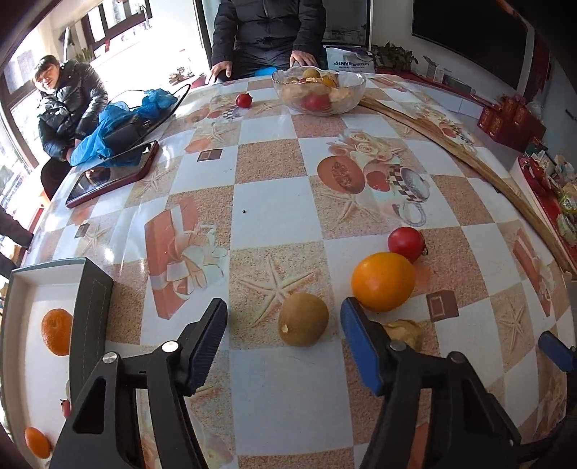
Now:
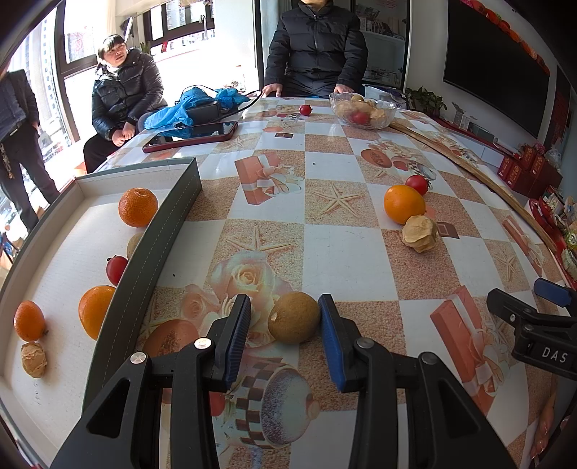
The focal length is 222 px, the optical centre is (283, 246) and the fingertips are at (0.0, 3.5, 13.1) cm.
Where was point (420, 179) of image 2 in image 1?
[410, 233]
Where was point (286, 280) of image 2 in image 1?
[217, 434]
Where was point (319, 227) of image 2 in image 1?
[248, 357]
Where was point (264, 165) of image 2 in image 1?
[177, 229]
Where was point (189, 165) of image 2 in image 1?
[84, 265]
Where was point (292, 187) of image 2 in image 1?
[211, 273]
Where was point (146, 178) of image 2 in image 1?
[60, 274]
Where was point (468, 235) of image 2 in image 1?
[472, 302]
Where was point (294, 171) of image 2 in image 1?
[215, 235]
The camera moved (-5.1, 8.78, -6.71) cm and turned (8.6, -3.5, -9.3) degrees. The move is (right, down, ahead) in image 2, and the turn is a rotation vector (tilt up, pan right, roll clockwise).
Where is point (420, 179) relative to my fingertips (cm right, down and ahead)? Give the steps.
In image 1: (410, 233)
Lens distortion: too large to triangulate
Depth by eye ≈ 18.7 cm
Right of the camera ≈ 13.9 cm
Down from the camera ≈ -6.8 cm
Offset = (right, down, depth) − fingertips = (13.9, -6.8, 18.7) − (0.0, 3.5, 13.1) = (13.9, -10.3, 5.6) cm
If I closed now, would that point be between the fingertips? no
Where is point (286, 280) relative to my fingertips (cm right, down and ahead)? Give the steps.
In image 1: (217, 434)
Lens distortion: too large to triangulate
Depth by eye ≈ 13.9 cm
Right of the camera = (x − centre x) × depth / focal length = (286 − 283) × 13.9 / 222 = 0.2 cm
Down from the camera = (y − centre y) × depth / focal length = (280 − 246) × 13.9 / 222 = 2.1 cm
Offset = (right, down, depth) − fingertips = (0.2, 2.1, 13.9) − (0.0, 3.5, 13.1) = (0.2, -1.4, 0.8) cm
If I closed now, would that point be between the fingertips? maybe
